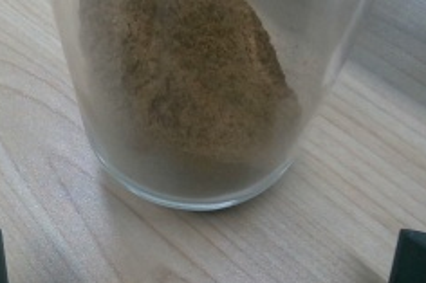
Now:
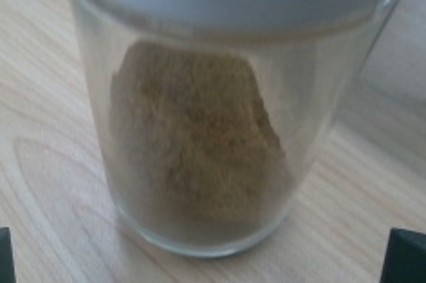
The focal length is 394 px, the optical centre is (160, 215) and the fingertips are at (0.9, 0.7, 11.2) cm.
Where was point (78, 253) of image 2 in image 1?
[53, 209]
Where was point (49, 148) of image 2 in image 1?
[22, 94]
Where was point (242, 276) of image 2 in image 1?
[241, 233]
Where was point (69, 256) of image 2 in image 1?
[43, 213]
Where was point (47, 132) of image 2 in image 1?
[20, 76]
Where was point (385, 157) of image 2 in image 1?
[405, 100]
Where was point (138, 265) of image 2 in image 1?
[121, 222]
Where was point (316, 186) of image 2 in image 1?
[326, 132]
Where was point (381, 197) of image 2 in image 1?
[400, 144]
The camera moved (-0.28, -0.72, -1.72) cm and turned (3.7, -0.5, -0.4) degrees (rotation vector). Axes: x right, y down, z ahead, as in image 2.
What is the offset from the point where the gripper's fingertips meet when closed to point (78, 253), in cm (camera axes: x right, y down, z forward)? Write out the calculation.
In image 1: (53, 209)
Lens distortion: small
Corrected for the turn = (53, 209) rotated by (-3.7, 0.5, 0.4) degrees = (57, 234)
Disparity in x = 57 - 78 = -21 px
Pixels from centre = 57 - 160 = -103 px
Depth = (focal length · move right - pixels from centre · move ahead) / disparity = (394 · (-0.28) - (-103) · (-1.72)) / (-21) = (-110.32 - 177.16) / (-21) = -287.48 / (-21) = 13.7 cm
Right of the camera = (x - centre x) · depth / focal length = (78 - 160) · 13.7 / 394 = -2.9 cm
Down from the camera = (y - centre y) · depth / focal length = (253 - 215) · 13.7 / 394 = 1.3 cm
From the fingertips = (right, down, depth) - fingertips = (-2.9, 1.3, 13.7) - (0.9, 0.7, 11.2) = (-3.8, 0.6, 2.5) cm
If I closed now, would that point be between the fingertips? no
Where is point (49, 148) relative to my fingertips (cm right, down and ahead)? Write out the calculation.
In image 1: (22, 94)
Lens distortion: small
Corrected for the turn = (22, 94) rotated by (-3.7, 0.5, 0.4) degrees = (29, 121)
Disparity in y = 121 - 148 = -27 px
Pixels from centre = 121 - 215 = -94 px
Depth = (focal length · move down - pixels from centre · move ahead) / disparity = (394 · (-0.72) - (-94) · (-1.72)) / (-27) = (-283.68 - 161.68) / (-27) = -445.36 / (-27) = 16.5 cm
Right of the camera = (x - centre x) · depth / focal length = (49 - 160) · 16.5 / 394 = -4.6 cm
Down from the camera = (y - centre y) · depth / focal length = (148 - 215) · 16.5 / 394 = -2.8 cm
From the fingertips = (right, down, depth) - fingertips = (-4.6, -2.8, 16.5) - (0.9, 0.7, 11.2) = (-5.5, -3.5, 5.3) cm
If I closed now, would that point be between the fingertips? no
